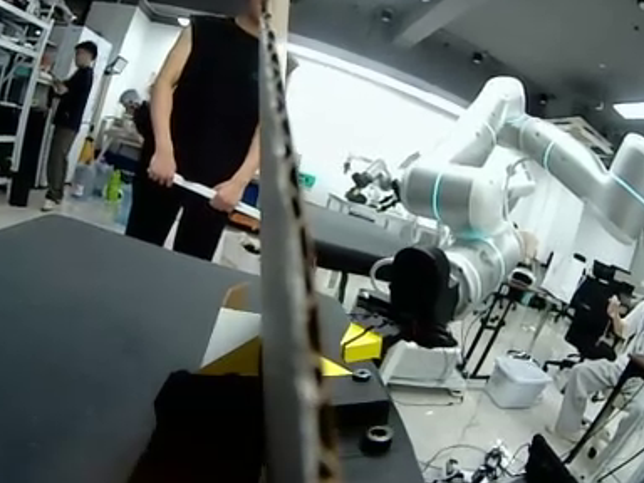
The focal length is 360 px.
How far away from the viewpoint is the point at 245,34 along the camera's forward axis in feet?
3.169

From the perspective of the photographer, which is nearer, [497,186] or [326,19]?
[497,186]

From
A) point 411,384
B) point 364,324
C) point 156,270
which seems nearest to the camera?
point 364,324

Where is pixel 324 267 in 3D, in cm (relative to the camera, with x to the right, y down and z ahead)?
(1.0, 9.9, 135.5)

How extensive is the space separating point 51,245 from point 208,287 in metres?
0.297

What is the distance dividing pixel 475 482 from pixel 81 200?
4141mm

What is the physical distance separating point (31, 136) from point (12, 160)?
0.366 metres

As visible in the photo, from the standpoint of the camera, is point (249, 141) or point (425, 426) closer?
point (249, 141)

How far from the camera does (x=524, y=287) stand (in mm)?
1928

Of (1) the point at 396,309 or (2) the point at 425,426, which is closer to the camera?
(1) the point at 396,309

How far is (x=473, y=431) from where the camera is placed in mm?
1597

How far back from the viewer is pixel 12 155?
238.2 centimetres

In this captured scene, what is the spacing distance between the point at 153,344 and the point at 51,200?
11.271 ft

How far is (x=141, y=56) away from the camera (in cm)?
414.3

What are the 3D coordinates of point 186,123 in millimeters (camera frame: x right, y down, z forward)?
(-414, -366, 995)

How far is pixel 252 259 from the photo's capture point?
237.1cm

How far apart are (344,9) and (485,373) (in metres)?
4.542

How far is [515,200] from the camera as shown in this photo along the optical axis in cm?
142.4

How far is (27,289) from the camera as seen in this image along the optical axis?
1.115 feet

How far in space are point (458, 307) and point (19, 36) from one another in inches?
153.20

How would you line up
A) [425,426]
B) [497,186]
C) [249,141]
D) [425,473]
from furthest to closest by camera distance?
[425,426]
[425,473]
[249,141]
[497,186]

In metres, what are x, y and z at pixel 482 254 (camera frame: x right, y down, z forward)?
(0.240, 0.022, 0.491)

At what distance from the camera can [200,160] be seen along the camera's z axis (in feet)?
3.399
